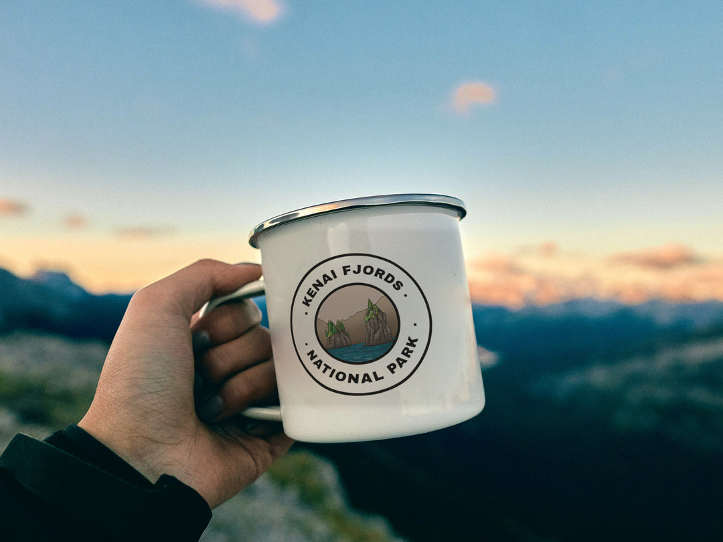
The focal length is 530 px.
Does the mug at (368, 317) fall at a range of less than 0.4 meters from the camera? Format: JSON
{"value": true}
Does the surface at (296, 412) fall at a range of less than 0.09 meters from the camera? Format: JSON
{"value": false}
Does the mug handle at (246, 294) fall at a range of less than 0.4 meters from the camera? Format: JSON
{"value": true}
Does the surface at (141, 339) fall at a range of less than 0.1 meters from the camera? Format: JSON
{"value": false}
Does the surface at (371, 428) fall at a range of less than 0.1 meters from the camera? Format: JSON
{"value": false}
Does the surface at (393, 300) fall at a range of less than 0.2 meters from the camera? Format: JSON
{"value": true}
